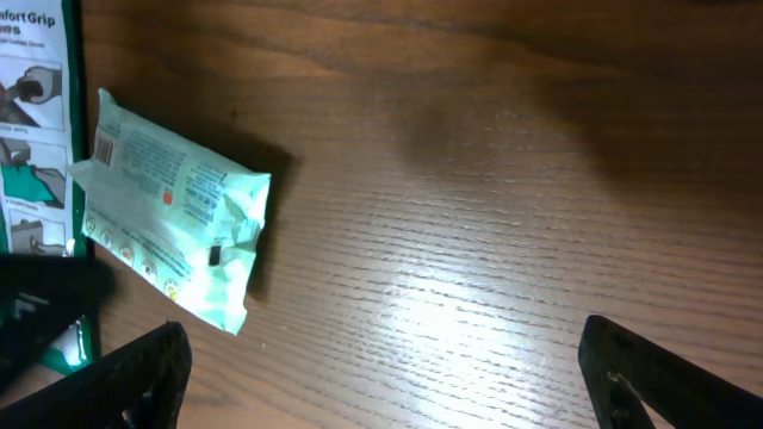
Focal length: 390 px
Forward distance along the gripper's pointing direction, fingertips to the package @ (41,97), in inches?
Around 6 inches to go.
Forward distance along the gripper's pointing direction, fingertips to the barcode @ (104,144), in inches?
Around 5 inches to go.
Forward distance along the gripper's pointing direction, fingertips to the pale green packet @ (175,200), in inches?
Around 4 inches to go.
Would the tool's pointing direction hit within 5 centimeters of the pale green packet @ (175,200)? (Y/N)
N.
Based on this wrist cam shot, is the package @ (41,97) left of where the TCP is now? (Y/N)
Y.
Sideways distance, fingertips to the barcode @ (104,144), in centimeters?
About 15 centimeters left.
